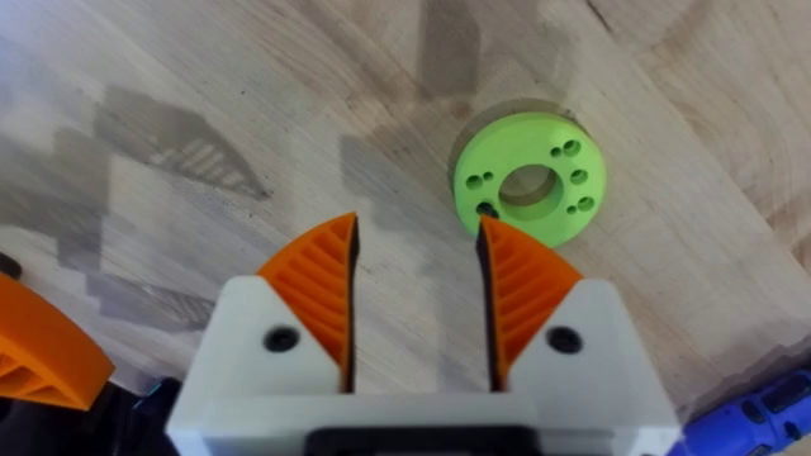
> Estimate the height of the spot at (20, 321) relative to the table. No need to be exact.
approximately 16 cm
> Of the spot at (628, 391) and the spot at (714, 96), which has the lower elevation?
the spot at (714, 96)
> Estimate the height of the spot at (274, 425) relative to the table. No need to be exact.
approximately 21 cm
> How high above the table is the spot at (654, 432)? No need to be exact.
approximately 21 cm
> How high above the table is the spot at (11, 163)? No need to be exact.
approximately 0 cm
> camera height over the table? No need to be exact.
approximately 27 cm
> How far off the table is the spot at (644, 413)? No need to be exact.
approximately 21 cm
